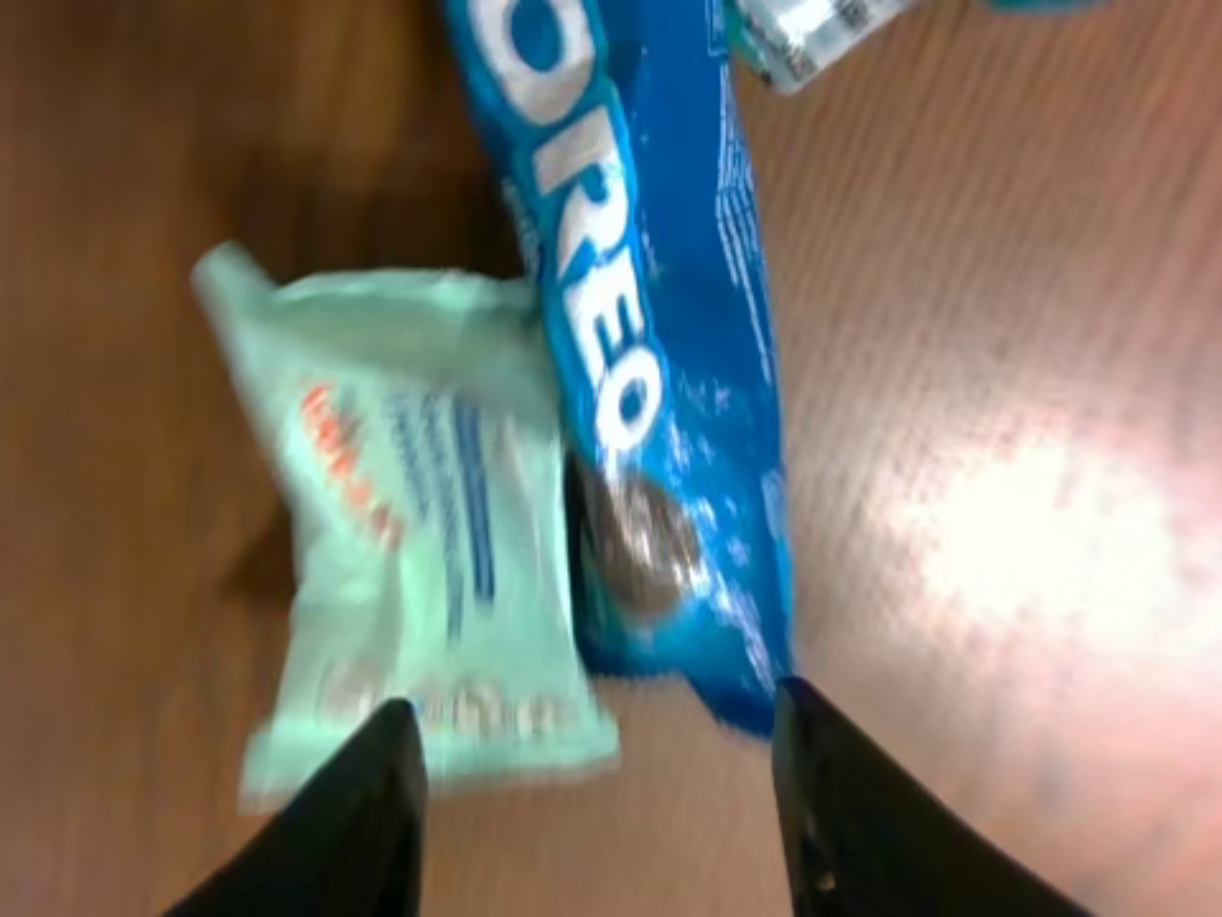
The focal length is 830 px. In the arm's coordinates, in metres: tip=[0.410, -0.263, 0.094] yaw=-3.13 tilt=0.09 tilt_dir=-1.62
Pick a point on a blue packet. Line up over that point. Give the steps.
Blue packet: pixel (596, 75)
Going straight down, the gripper lands at: (575, 533)
Gap right in the image ≈ 0.004 m
Gap up in the image ≈ 0.078 m
Image right, in the arm's axes = (cos(yaw), sin(yaw)) = (cos(-3.13), sin(-3.13)) = (-1.000, -0.012)
Image up, in the arm's axes = (-sin(yaw), cos(yaw)) = (0.012, -1.000)
Move = gap right × image right + gap up × image up = 0.004 × (-1.000, -0.012) + 0.078 × (0.012, -1.000) = (-0.003, -0.078) m
Goal = tip + move = (0.410, -0.263) + (-0.003, -0.078) = (0.407, -0.341) m
Length of the move = √((-0.003)² + (-0.078)²) = 0.078 m
Already lined up (within 0.02 m)? 0.078 ≥ 0.02, so no
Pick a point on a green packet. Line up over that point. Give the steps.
Green packet: pixel (393, 373)
Going straight down, the gripper lands at: (575, 533)
Gap right in the image ≈ -0.032 m
Gap up in the image ≈ 0.030 m
Image right, in the arm's axes = (cos(yaw), sin(yaw)) = (cos(-3.13), sin(-3.13)) = (-1.000, -0.012)
Image up, in the arm's axes = (-sin(yaw), cos(yaw)) = (0.012, -1.000)
Move = gap right × image right + gap up × image up = -0.032 × (-1.000, -0.012) + 0.030 × (0.012, -1.000) = (0.032, -0.030) m
Goal = tip + move = (0.410, -0.263) + (0.032, -0.030) = (0.442, -0.293) m
Length of the move = √(0.032² + (-0.030)²) = 0.044 m
Already lined up (within 0.02 m)? 0.044 ≥ 0.02, so no
